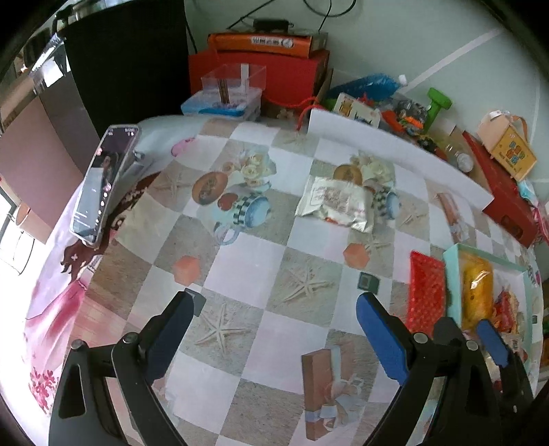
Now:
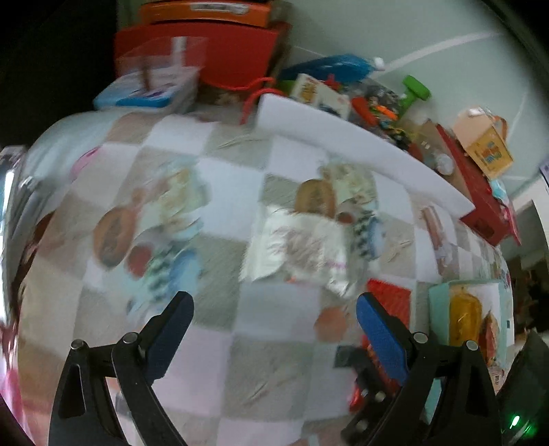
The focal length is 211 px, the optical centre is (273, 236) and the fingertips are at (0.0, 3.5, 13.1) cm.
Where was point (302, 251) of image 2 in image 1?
[335, 200]
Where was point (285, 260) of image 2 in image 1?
[323, 203]
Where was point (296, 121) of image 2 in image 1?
[336, 128]
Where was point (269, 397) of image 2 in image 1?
[305, 299]
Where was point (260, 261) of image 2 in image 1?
[308, 204]
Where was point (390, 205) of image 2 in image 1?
[407, 186]
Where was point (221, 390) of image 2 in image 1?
[270, 286]
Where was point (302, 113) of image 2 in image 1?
[339, 122]
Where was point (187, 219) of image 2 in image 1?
[262, 181]
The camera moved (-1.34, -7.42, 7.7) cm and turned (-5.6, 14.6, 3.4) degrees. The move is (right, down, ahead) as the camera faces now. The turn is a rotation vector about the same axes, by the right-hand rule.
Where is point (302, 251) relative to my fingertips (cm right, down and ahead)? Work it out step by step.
Same point in image 1: (335, 200)
Lens distortion: small
Without the rotation = (335, 200) rotated by (5.6, -14.6, -3.4) degrees = (277, 178)
Disparity in y = 178 - 251 = -73 px
Pixels from centre = 178 - 236 = -58 px
Depth = (focal length * move down - pixels from centre * move ahead) / disparity = (211 * (-7.42) - (-58) * 7.7) / (-73) = (-1565.62 - (-446.6)) / (-73) = -1119.02 / (-73) = 15.3 cm
Right of the camera = (x - centre x) * depth / focal length = (302 - 273) * 15.3 / 211 = 2.1 cm
Down from the camera = (y - centre y) * depth / focal length = (251 - 236) * 15.3 / 211 = 1.1 cm
From the fingertips = (right, down, depth) - fingertips = (2.1, 1.1, 15.3) - (0.0, 3.5, 13.1) = (2.1, -2.4, 2.2) cm
Is that point where the fingertips would close? no
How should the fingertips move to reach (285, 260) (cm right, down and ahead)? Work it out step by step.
Same point in image 1: (323, 203)
Lens distortion: small
Without the rotation = (323, 203) rotated by (5.6, -14.6, -3.4) degrees = (266, 181)
Disparity in y = 181 - 260 = -79 px
Pixels from centre = 181 - 236 = -55 px
Depth = (focal length * move down - pixels from centre * move ahead) / disparity = (211 * (-7.42) - (-55) * 7.7) / (-79) = (-1565.62 - (-423.5)) / (-79) = -1142.12 / (-79) = 14.5 cm
Right of the camera = (x - centre x) * depth / focal length = (285 - 273) * 14.5 / 211 = 0.8 cm
Down from the camera = (y - centre y) * depth / focal length = (260 - 236) * 14.5 / 211 = 1.6 cm
From the fingertips = (right, down, depth) - fingertips = (0.8, 1.6, 14.5) - (0.0, 3.5, 13.1) = (0.8, -1.9, 1.4) cm
Is that point where the fingertips would close? no
